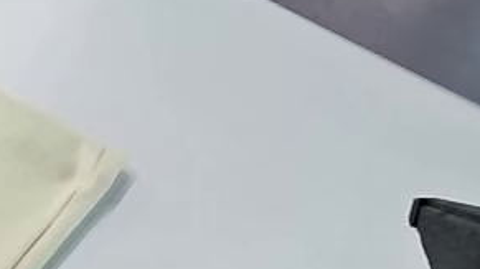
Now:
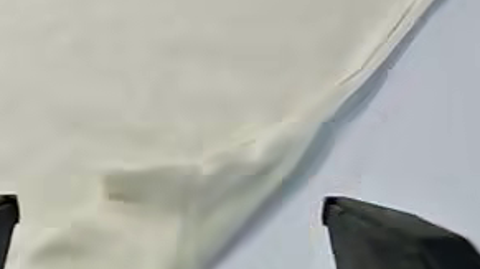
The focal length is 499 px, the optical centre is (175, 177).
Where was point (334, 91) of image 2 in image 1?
[37, 232]
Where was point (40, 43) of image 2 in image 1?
out of view
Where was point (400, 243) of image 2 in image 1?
on the gripper
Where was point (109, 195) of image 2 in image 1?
out of view
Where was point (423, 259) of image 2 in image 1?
on the gripper
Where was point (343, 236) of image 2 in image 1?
on the gripper
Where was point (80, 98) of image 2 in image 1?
out of view
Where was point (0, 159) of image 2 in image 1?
out of view
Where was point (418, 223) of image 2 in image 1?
on the gripper
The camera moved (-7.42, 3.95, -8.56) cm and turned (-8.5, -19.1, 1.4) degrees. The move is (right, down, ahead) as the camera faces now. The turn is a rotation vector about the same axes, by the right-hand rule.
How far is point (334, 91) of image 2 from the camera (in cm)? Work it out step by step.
In image 1: (37, 232)
Lens distortion: small
Without the rotation = (37, 232) rotated by (8.5, 19.1, -1.4) degrees = (208, 158)
Shift in x = 208 − 334 = -126 px
Pixels from centre = 208 − 175 = 33 px
Depth = (focal length × move right − pixels from centre × move ahead) ÷ shift = (499 × (-7.42) − 33 × (-8.56)) ÷ (-126) = (-3702.58 − (-282.48)) ÷ (-126) = -3420.1 ÷ (-126) = 27.1 cm
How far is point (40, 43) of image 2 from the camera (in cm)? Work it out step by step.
In image 1: out of view, so can't triangulate
Depth by eye ≈ 28.6 cm
